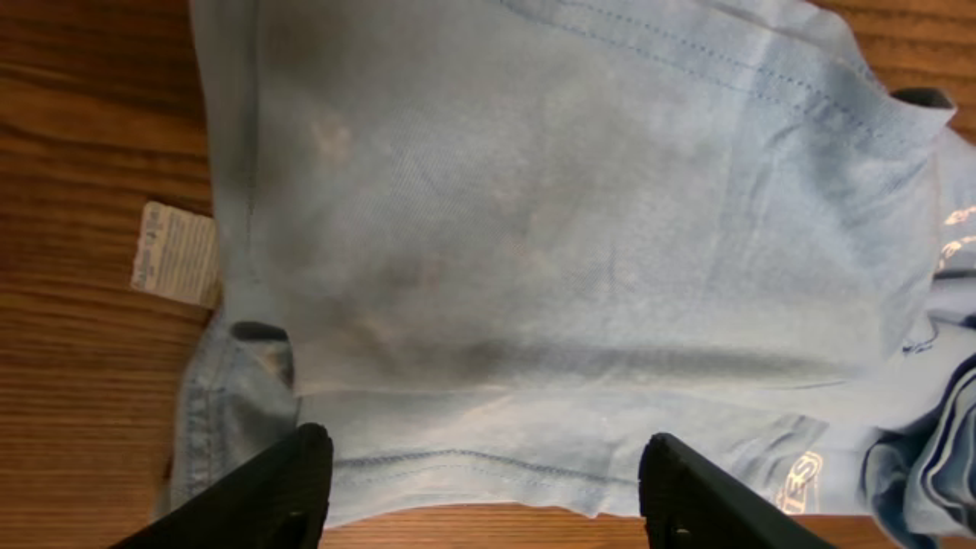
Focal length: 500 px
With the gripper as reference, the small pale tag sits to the left.
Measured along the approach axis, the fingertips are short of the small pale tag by 5 cm.
